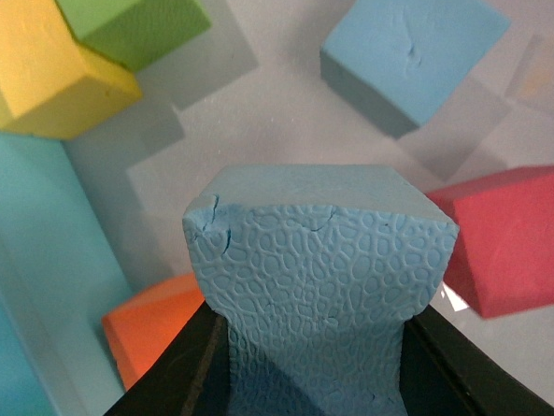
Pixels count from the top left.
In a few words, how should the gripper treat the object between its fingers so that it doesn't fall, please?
Keep a steady, gentle grip
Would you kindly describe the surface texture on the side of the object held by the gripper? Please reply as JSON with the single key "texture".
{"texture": "bumpy, wrinkled"}
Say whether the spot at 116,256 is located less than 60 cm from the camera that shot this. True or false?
True.
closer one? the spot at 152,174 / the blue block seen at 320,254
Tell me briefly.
The blue block seen at 320,254 is closer.
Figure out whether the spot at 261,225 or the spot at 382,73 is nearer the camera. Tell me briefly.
That's the spot at 261,225.
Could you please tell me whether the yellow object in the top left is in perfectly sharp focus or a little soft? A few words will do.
A little soft
